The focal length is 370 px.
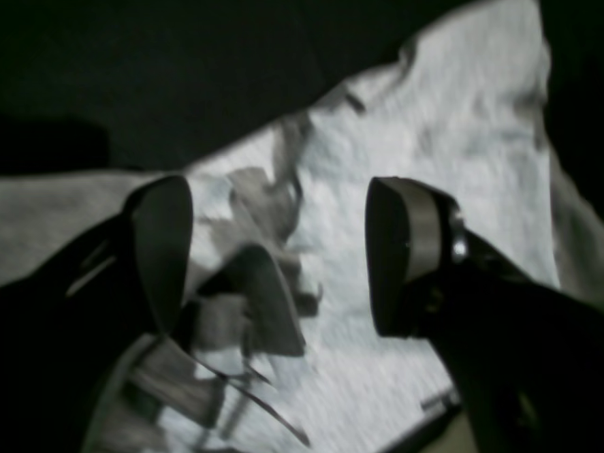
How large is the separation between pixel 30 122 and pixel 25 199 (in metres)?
0.04

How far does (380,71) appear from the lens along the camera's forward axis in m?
0.23

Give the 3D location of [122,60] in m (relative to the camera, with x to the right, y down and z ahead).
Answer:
(-0.085, -0.078, 0.171)

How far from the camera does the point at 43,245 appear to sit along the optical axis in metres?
0.15

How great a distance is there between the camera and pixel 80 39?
0.17 meters

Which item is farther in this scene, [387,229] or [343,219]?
[343,219]

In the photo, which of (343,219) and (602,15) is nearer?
(343,219)

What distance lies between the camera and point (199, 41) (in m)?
0.19

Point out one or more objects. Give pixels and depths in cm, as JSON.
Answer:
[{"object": "white cloth", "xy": [457, 152], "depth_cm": 20.2}]

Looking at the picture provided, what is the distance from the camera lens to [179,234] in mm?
99

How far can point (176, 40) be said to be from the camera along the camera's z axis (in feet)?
0.59

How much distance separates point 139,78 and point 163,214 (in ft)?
0.39

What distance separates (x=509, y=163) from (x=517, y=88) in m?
0.06

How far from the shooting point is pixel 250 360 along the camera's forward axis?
0.570 ft

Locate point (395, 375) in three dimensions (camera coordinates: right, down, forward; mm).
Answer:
(53, 85, 213)

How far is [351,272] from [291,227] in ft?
0.13

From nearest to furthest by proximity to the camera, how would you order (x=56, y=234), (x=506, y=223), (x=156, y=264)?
(x=156, y=264)
(x=56, y=234)
(x=506, y=223)

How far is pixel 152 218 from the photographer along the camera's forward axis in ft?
0.27
